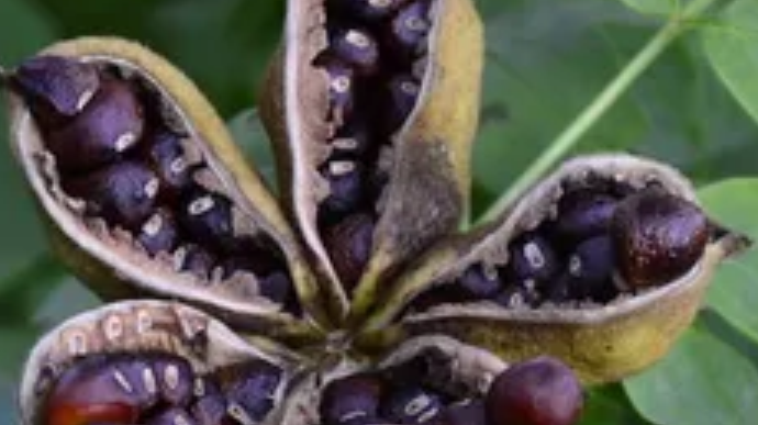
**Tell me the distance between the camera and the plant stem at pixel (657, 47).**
40.1 cm

